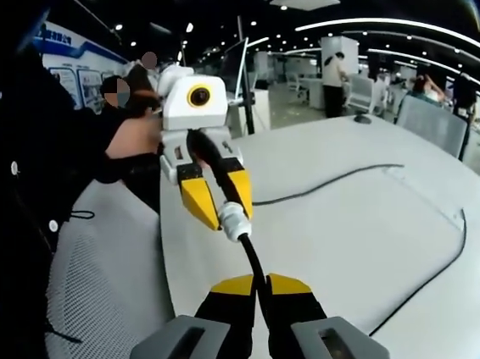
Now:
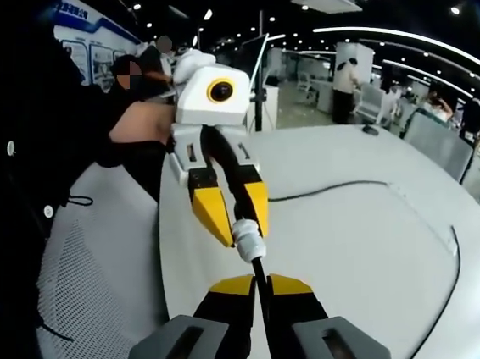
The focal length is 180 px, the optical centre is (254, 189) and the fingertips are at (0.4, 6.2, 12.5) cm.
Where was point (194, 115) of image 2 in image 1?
[179, 121]
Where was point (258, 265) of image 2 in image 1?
[251, 254]
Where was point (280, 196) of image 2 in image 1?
[276, 195]
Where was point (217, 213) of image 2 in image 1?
[203, 200]
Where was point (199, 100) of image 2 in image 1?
[181, 107]
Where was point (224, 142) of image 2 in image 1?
[208, 141]
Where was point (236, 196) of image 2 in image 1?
[223, 187]
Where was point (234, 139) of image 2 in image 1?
[218, 138]
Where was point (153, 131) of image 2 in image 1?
[145, 144]
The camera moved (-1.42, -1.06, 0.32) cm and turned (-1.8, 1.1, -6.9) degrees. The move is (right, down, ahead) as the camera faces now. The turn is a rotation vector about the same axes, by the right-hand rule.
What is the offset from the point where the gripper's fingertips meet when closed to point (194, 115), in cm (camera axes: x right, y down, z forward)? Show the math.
Match in image 1: (179, 121)
Lens distortion: too large to triangulate
Depth: about 17.3 cm
Right of the camera: about -6.4 cm
Down from the camera: about -7.9 cm
Offset = (right, down, depth) - fingertips = (-6.4, -7.9, 17.3) - (0.4, 6.2, 12.5) = (-6.8, -14.1, 4.8) cm
Between the fingers? no
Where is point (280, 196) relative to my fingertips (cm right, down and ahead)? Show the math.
Match in image 1: (276, 195)
Lens distortion: small
Without the rotation = (276, 195) rotated by (1.8, -1.1, 6.9) degrees = (272, 192)
Disparity in x = 272 - 280 = -8 px, too small to triangulate
Depth: about 38.4 cm
Right of the camera = (x - centre x) * depth / focal length = (280 - 254) * 38.4 / 180 = 5.5 cm
Down from the camera = (y - centre y) * depth / focal length = (196 - 189) * 38.4 / 180 = 1.5 cm
Offset = (right, down, depth) - fingertips = (5.5, 1.5, 38.4) - (0.4, 6.2, 12.5) = (5.1, -4.7, 25.9) cm
Between the fingers? no
